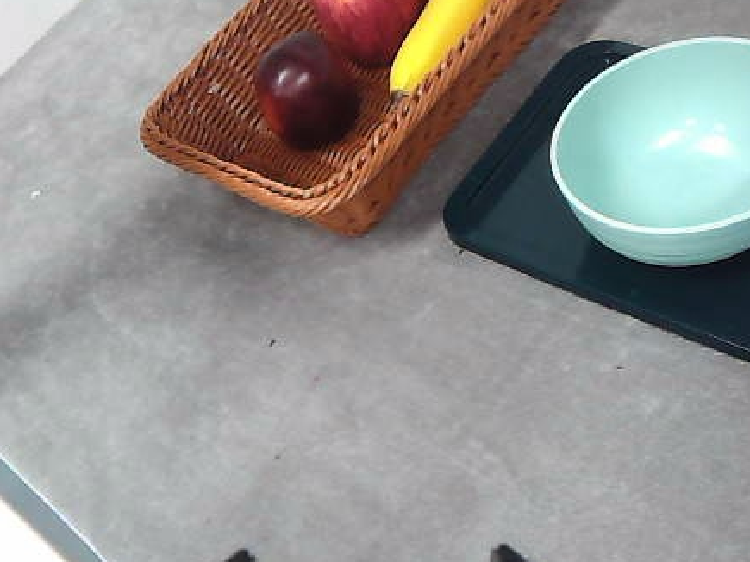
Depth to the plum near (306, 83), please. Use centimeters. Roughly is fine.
48cm

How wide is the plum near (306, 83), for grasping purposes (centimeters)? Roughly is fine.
6cm

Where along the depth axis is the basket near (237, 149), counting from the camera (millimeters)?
544mm

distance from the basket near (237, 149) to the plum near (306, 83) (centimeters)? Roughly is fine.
9cm

